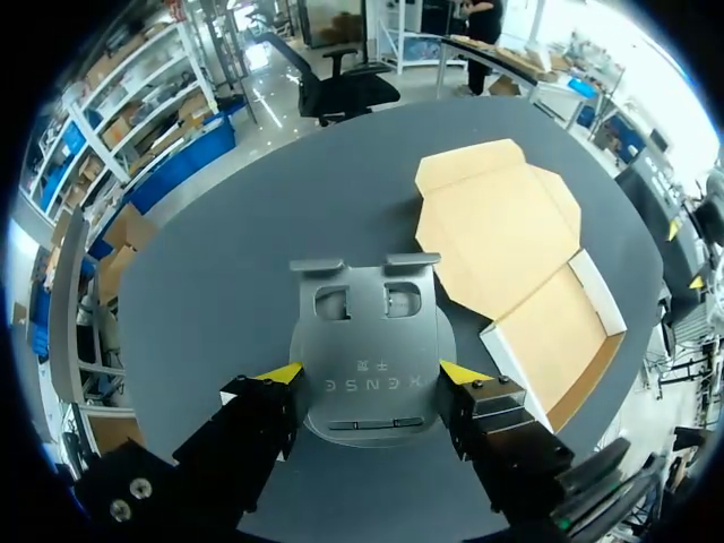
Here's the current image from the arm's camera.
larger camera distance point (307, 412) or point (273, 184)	point (273, 184)
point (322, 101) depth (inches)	39.4
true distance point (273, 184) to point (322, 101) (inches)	41.8
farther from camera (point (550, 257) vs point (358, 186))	point (358, 186)
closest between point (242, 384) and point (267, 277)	point (242, 384)
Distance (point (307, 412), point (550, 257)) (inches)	11.4
